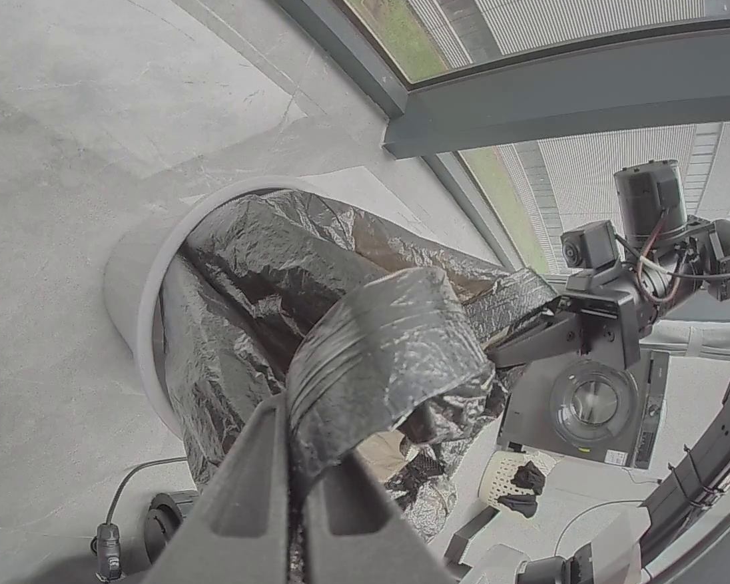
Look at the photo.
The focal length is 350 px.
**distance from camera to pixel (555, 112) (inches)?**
20.7 inches

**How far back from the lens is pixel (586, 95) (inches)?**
19.5 inches

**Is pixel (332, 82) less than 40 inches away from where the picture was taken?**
yep

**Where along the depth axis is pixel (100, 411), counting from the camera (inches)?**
13.8 inches

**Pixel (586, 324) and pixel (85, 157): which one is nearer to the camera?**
pixel (586, 324)

